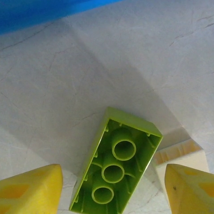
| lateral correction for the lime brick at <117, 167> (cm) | right 0.2 |
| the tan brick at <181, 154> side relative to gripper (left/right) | right |
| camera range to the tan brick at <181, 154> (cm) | 10.8 |
